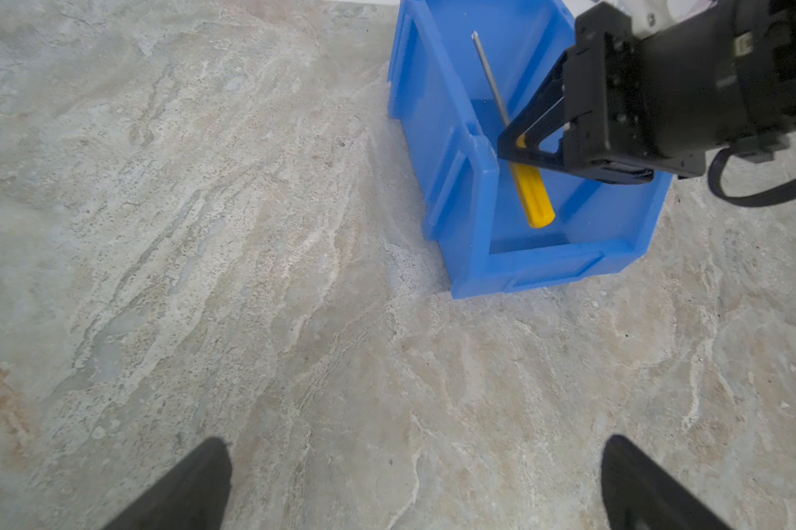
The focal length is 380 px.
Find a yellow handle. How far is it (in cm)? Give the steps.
Pixel: (529, 179)
Endpoints: (522, 164), (544, 225)
Apparent size = √((544 - 522)² + (225 - 164)²) = 65 px
True size ≈ 4.4 cm
Distance from the camera = focal length × true size / apparent size = 380 × 4.4 / 65 = 25.7 cm
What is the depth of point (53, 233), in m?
0.253
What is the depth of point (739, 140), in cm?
16.3
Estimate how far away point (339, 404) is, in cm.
24.0
